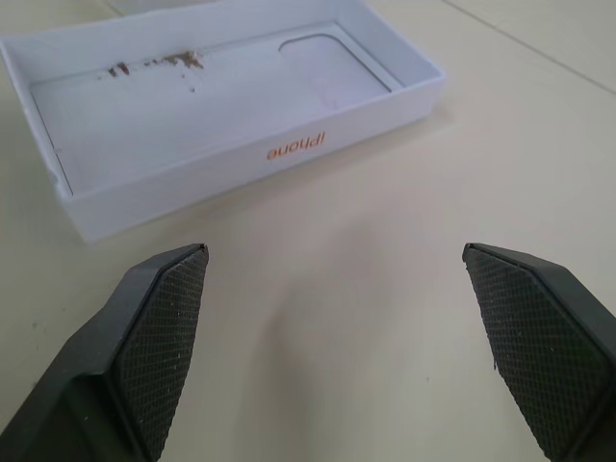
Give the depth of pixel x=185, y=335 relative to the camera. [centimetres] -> ~8.3 centimetres
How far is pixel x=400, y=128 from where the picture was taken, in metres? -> ~0.211 metres
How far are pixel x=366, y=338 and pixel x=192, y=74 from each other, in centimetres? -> ~17.2 centimetres
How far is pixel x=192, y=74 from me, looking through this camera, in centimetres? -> ~21.5 centimetres
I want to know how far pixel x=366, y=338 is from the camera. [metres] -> ~0.138 metres
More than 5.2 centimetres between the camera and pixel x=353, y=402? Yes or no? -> yes
